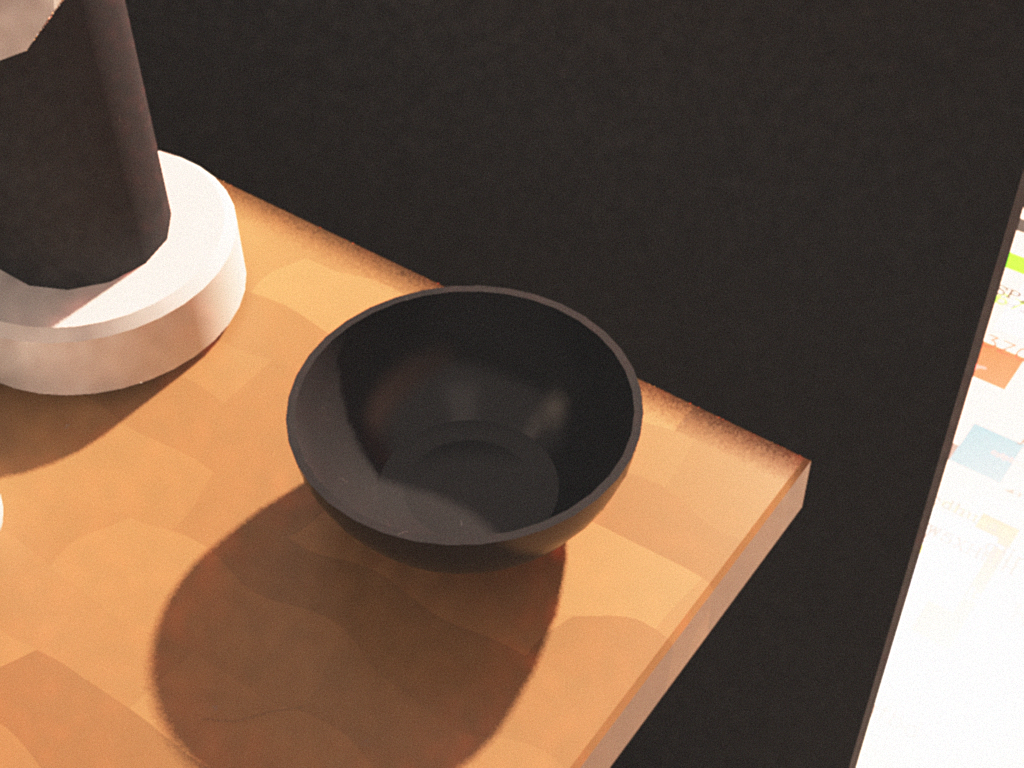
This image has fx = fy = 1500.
In terms of depth, which comes first from the camera: the bowl at <465, 426> or the spot at pixel <978, 668>? Format: JSON
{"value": "bowl at <465, 426>"}

Camera distance of the spot at pixel <555, 271>? Give it in m. Format: JSON
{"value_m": 0.804}

So how far is the spot at pixel <623, 655> from the bowl at <465, 426>? Give it in m. Format: JSON
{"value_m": 0.110}

Which is more close to camera, the spot at pixel <623, 655> or the spot at pixel <185, 351>? Format: JSON
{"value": "spot at pixel <623, 655>"}

In this photo, does the spot at pixel <122, 228> lie less than 0.3 m from the point the shot was taken from? Format: JSON
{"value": false}

Compute the depth of the spot at pixel <623, 443> in camera coordinates. Give it in m. Format: JSON
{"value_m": 0.502}

